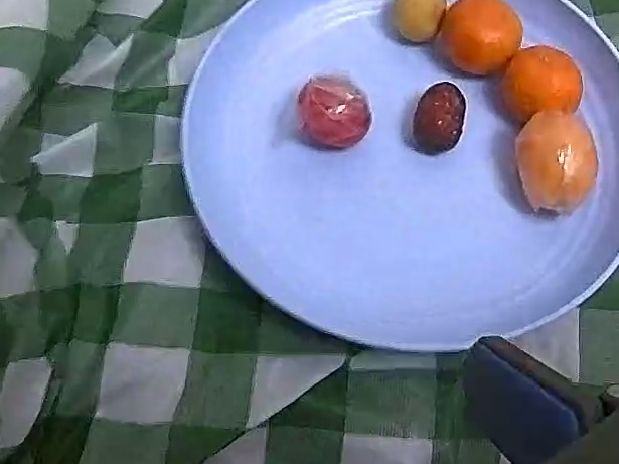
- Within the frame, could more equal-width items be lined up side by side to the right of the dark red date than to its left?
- No
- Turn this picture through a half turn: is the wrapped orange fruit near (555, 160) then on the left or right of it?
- Left
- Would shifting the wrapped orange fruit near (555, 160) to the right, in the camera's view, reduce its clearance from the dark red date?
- No
